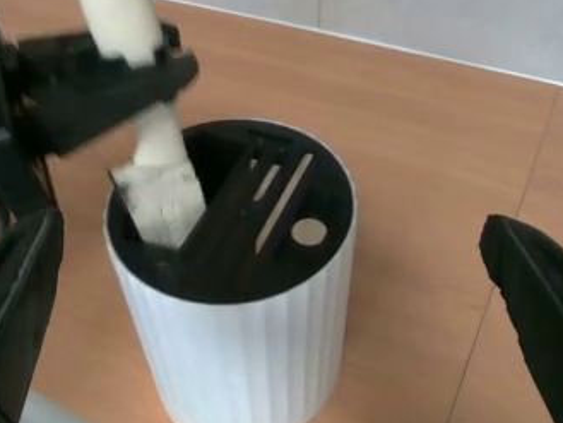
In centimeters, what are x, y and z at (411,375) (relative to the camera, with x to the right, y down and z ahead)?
(10.5, 13.5, 45.9)

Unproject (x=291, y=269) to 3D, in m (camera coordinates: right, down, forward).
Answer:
(0.005, 0.032, 0.299)

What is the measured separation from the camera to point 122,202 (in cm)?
33.2

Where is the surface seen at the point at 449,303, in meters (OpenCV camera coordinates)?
(0.148, 0.083, 0.507)

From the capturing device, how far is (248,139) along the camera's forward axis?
360 mm

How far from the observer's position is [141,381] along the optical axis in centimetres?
45.8

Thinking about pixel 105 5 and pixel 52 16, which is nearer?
pixel 105 5

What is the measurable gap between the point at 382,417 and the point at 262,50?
0.522 metres

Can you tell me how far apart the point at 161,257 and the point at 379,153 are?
1.262 ft

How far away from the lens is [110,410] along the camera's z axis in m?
0.441

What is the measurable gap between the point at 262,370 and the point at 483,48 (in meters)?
0.517

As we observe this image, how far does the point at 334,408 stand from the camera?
1.442ft

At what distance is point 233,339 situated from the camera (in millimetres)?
306

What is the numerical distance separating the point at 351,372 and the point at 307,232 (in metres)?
0.195

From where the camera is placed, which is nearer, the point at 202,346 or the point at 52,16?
the point at 202,346

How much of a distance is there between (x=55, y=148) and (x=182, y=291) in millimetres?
98

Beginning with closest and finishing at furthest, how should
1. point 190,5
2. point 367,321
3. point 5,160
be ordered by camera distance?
1. point 5,160
2. point 367,321
3. point 190,5

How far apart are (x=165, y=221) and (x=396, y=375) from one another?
245 mm

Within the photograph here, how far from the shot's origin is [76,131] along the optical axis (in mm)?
280

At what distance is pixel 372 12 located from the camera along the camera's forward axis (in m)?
0.721

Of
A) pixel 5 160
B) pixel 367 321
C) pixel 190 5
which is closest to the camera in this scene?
pixel 5 160

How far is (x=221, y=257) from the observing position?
0.306m

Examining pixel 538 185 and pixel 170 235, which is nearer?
pixel 170 235
